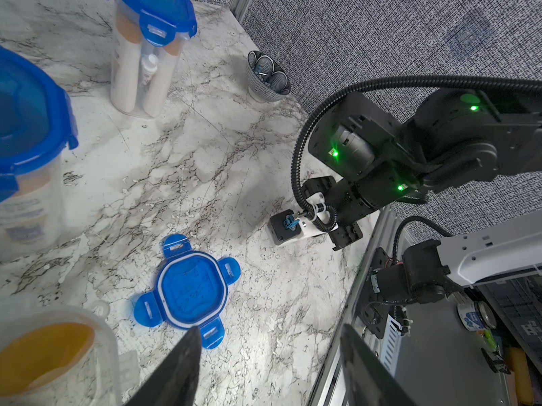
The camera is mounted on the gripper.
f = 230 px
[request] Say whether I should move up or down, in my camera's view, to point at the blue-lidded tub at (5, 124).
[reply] up
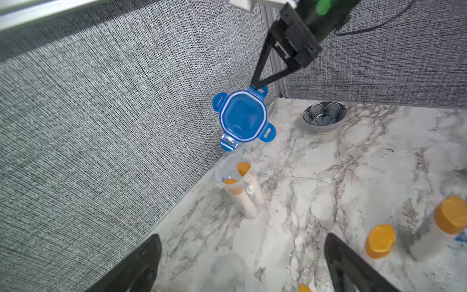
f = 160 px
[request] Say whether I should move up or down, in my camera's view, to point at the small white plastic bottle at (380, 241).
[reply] down
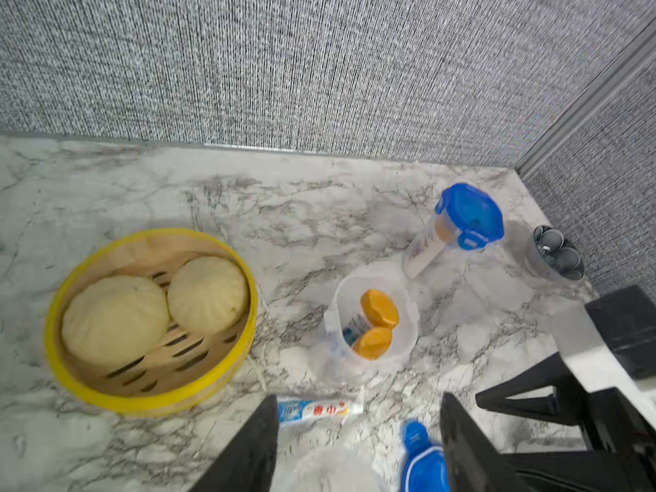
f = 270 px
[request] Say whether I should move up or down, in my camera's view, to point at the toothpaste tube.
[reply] down
